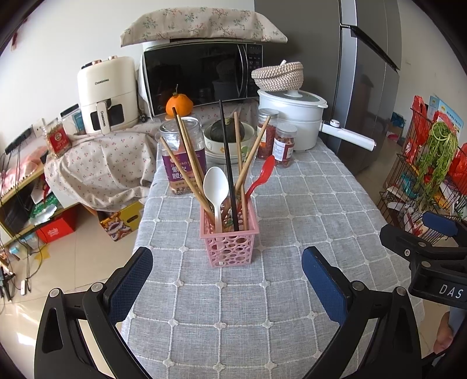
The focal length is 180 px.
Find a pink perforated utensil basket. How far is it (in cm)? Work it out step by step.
Location: (229, 249)
Endpoints: (203, 239), (259, 230)
Size in pixels = sqrt((259 - 203)^2 + (239 - 230)^2) = 57 px
Real size ≈ 7.5 cm
Depth = focal length * real size / size in pixels = 180 * 7.5 / 57 = 23.7 cm
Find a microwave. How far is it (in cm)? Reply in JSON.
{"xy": [206, 70], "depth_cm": 51.4}
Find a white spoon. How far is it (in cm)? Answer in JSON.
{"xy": [216, 184], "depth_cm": 25.2}
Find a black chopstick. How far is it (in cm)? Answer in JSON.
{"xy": [235, 223], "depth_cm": 26.8}
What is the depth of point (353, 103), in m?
0.492
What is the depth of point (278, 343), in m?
0.189
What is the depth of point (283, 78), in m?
0.429
